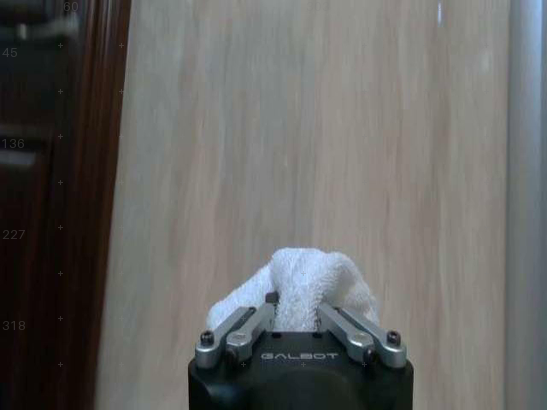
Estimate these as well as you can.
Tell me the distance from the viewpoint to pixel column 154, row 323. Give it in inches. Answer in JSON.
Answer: {"result_in": 12.7}
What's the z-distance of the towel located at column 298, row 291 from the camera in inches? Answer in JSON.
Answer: {"result_in": 7.4}
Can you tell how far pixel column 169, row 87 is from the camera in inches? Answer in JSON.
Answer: {"result_in": 13.6}
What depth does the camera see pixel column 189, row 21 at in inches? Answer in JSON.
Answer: {"result_in": 13.9}
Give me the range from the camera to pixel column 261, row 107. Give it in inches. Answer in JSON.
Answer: {"result_in": 13.3}
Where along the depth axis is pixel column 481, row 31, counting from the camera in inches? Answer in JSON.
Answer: {"result_in": 13.1}
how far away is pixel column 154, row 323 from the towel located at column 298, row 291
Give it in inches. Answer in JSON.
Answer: {"result_in": 8.6}
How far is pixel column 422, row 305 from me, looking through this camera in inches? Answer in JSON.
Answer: {"result_in": 12.3}
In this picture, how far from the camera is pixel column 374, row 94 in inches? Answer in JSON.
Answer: {"result_in": 13.1}
